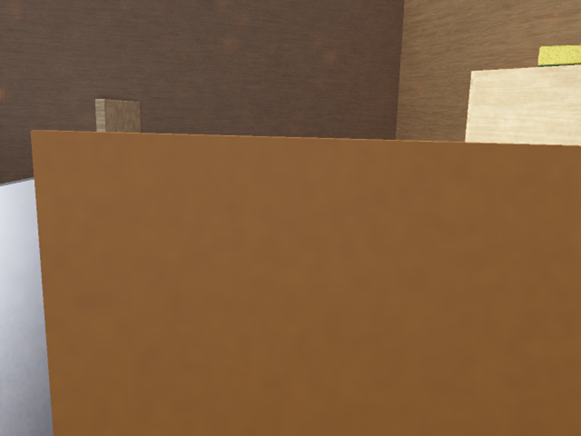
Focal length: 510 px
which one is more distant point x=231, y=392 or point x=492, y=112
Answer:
That's point x=492, y=112.
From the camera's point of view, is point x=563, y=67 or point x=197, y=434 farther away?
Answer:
Point x=563, y=67, by depth.
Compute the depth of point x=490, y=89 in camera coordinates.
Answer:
Somewhere near 99.0 cm.
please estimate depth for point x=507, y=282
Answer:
About 50.1 cm from the camera.
